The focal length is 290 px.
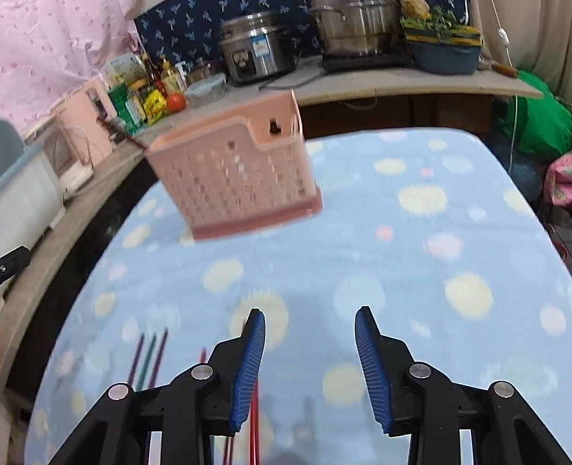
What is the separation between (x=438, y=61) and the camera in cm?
60.6

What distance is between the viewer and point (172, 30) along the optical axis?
1028 millimetres

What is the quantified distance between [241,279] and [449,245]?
0.749ft

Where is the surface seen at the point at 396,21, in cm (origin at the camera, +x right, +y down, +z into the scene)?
(32.9, -67.5, 67.7)

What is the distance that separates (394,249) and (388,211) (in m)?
0.064

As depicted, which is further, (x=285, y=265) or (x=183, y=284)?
(x=183, y=284)

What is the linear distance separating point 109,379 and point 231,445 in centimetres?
18.2

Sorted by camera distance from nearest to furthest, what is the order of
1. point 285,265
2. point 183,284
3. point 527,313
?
point 527,313 < point 285,265 < point 183,284

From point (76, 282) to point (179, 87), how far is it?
2.801ft

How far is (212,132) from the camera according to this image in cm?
28.6

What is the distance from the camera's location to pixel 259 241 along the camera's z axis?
35.5 cm

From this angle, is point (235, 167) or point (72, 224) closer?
point (235, 167)

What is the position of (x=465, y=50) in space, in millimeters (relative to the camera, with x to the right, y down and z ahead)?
(463, -500, 543)

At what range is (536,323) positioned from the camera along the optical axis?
6.76 inches

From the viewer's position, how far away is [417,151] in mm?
413

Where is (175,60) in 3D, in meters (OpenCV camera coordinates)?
(-0.558, -0.843, 1.157)

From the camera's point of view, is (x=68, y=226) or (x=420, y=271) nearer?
(x=420, y=271)

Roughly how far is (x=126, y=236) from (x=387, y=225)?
449 millimetres

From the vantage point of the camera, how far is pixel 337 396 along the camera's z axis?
0.639ft

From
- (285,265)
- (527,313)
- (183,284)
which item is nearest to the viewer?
(527,313)

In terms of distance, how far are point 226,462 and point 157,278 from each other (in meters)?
0.258

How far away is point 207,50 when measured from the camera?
111.7 cm

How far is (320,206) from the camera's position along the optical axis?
1.199 feet
